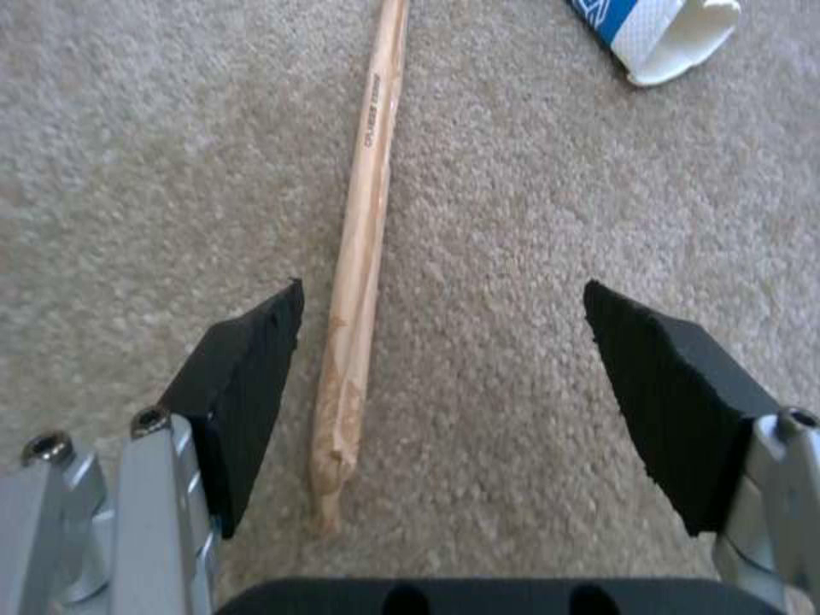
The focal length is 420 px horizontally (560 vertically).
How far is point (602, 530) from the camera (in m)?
0.143
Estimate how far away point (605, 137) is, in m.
0.221
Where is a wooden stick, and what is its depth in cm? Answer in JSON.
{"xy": [342, 385], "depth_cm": 13.2}
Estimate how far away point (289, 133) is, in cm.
18.8
